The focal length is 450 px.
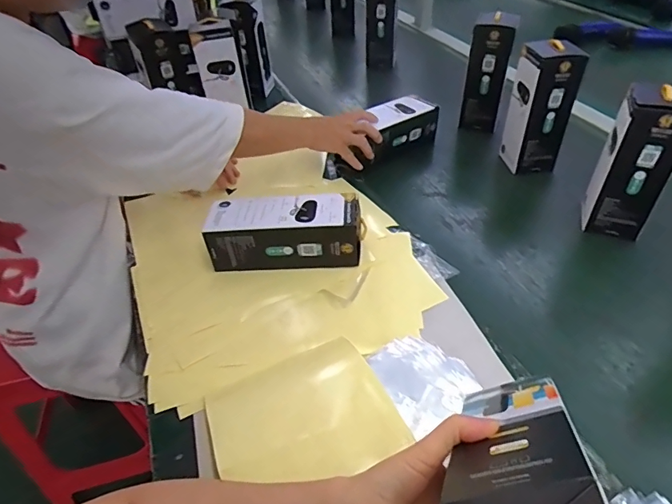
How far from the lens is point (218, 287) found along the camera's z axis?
1.991 ft

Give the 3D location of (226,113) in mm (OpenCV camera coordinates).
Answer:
(-154, -195, 628)

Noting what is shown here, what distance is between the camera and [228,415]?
0.484m

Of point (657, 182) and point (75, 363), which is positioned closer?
point (657, 182)

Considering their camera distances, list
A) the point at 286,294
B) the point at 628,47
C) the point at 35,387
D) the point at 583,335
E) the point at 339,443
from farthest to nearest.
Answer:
the point at 628,47 > the point at 35,387 > the point at 583,335 > the point at 286,294 > the point at 339,443

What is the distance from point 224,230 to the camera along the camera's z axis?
58.2cm

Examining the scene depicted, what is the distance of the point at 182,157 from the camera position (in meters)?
0.616

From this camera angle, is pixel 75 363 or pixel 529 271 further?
pixel 75 363

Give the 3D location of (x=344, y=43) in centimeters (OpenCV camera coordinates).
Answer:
(2.6, -66.2, 141.6)

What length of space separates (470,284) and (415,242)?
0.348 feet

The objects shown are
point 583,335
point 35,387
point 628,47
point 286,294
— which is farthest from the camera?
point 628,47

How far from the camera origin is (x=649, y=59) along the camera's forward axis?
1.239 metres

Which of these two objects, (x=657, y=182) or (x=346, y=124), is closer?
(x=657, y=182)

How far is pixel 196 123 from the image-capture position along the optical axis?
1.979 ft

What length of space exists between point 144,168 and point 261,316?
0.260m

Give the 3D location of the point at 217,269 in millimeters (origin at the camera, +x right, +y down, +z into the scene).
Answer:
(-166, 24, 624)

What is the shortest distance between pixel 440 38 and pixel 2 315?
4.602 ft

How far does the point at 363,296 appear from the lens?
22.82 inches

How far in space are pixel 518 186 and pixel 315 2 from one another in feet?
4.018

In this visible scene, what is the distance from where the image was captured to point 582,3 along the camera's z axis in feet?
5.246

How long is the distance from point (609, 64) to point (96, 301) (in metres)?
1.434

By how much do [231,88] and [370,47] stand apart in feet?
1.547

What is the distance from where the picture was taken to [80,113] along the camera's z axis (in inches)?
21.00
